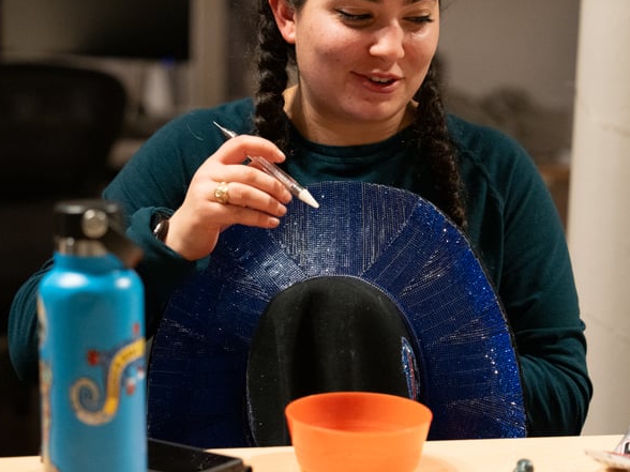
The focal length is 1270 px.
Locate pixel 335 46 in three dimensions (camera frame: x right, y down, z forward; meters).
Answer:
(0.02, -0.21, 1.43)

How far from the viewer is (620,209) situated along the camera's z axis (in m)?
2.06

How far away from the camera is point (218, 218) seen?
1.22 metres

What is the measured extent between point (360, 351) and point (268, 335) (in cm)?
10

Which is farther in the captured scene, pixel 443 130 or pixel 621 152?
pixel 621 152

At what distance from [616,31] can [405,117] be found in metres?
0.57

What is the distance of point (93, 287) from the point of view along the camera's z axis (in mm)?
842

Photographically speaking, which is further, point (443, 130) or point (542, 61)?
point (542, 61)

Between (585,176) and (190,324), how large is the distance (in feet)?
3.08

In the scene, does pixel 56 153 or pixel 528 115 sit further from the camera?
pixel 528 115

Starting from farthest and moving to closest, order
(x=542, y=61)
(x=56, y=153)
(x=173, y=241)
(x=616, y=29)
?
(x=542, y=61) > (x=56, y=153) > (x=616, y=29) > (x=173, y=241)

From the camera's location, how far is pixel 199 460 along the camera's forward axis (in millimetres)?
1070

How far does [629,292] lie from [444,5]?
0.72 m

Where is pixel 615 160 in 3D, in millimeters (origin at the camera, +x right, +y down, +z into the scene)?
(484, -122, 2043)

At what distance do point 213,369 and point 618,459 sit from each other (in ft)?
1.51

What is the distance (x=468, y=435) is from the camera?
1357 mm

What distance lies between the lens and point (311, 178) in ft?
5.06

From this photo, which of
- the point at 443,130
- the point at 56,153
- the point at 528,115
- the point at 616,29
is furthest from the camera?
the point at 528,115

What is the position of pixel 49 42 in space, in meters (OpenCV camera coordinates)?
(-0.85, -0.62, 4.08)

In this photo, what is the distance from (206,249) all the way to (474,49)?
235 inches

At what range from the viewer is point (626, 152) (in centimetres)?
204

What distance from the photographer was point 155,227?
4.36 feet

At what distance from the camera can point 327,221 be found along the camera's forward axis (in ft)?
4.55
